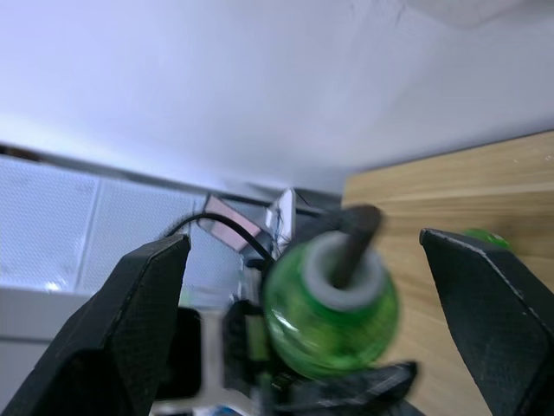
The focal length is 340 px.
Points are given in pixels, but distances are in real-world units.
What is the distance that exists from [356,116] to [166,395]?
0.39m

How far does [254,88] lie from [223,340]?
1.045ft

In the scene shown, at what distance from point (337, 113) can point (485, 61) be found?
0.20 meters

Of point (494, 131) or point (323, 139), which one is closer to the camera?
point (494, 131)

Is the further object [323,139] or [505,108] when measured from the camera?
[323,139]

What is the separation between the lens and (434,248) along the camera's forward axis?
0.315 feet

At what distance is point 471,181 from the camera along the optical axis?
1.211 feet

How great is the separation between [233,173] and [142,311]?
89.7 centimetres

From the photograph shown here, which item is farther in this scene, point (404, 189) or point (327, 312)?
point (404, 189)

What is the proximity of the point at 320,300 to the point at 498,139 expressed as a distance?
379mm

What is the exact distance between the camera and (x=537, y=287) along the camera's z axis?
0.07m

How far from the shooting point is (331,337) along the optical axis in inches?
3.72

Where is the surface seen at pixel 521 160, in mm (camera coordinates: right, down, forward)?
(232, -42, 318)

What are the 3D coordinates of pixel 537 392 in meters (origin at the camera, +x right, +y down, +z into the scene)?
(0.047, 0.033, 0.060)

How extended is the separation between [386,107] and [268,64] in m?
0.15

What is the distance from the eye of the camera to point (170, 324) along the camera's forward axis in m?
0.09

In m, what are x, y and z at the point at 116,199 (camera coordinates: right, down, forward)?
(-0.564, -0.020, 1.197)

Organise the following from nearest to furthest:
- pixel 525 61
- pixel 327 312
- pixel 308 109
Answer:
pixel 327 312, pixel 525 61, pixel 308 109

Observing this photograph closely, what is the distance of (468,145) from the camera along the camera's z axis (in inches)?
16.18

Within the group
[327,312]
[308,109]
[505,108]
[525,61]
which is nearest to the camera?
[327,312]

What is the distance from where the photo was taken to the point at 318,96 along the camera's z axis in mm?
401

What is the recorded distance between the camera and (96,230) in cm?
118.2

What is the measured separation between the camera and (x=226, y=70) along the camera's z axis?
37.5cm
